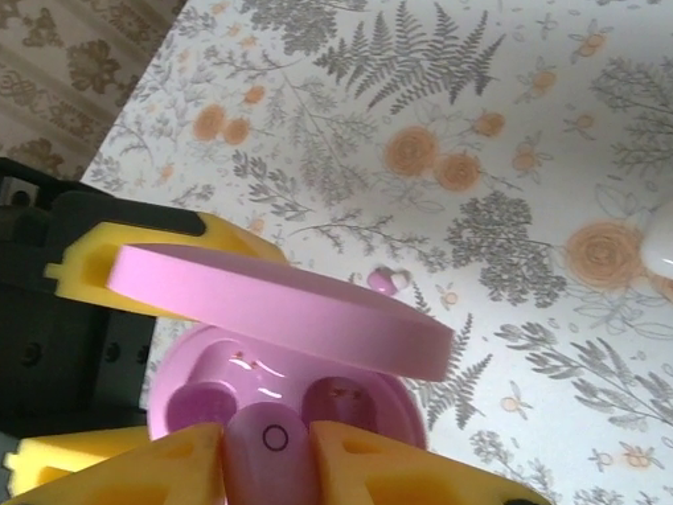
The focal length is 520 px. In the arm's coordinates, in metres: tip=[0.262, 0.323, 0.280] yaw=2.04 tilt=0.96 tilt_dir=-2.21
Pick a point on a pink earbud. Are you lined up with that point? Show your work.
Pink earbud: at (275, 463)
Spot straight below the gripper: (268, 446)
Gap right in the image ~ 0.008 m
Gap up in the image ~ -0.003 m
Image right, in the arm's axes = (cos(yaw), sin(yaw)) = (cos(2.04), sin(2.04)) = (-0.452, 0.892)
Image up, in the arm's axes = (-sin(yaw), cos(yaw)) = (-0.892, -0.452)
Move = gap right * image right + gap up * image up = 0.008 * (-0.452, 0.892) + (-0.003) * (-0.892, -0.452) = (-0.001, 0.008) m
Goal = tip + move = (0.262, 0.323) + (-0.001, 0.008) = (0.261, 0.331) m
Length of the move = sqrt((-0.001)**2 + 0.008**2) = 0.008 m
Lined up (within 0.02 m)? 0.008 < 0.02, so yes
